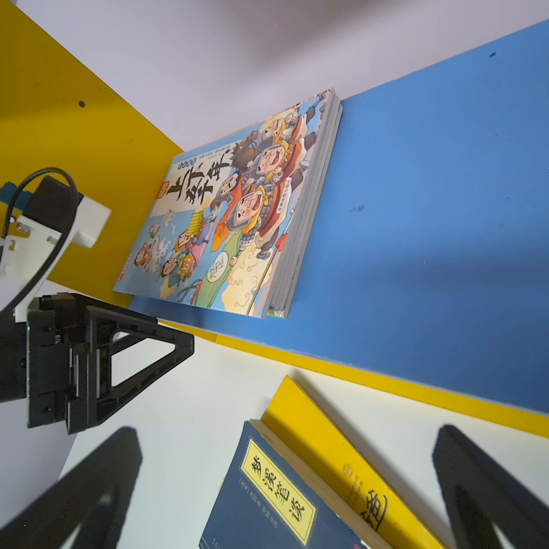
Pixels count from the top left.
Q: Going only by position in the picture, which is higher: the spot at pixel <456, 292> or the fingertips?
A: the spot at pixel <456, 292>
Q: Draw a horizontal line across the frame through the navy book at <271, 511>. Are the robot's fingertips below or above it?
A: above
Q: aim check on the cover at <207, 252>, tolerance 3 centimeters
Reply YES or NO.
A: NO
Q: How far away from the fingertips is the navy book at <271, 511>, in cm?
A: 24.6 centimeters
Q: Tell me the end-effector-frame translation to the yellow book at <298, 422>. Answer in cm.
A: right by 1.6 centimeters, down by 18.4 centimeters, forward by 15.6 centimeters
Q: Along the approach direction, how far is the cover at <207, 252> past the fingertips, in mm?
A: 169 millimeters
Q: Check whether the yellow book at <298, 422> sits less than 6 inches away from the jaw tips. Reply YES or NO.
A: NO
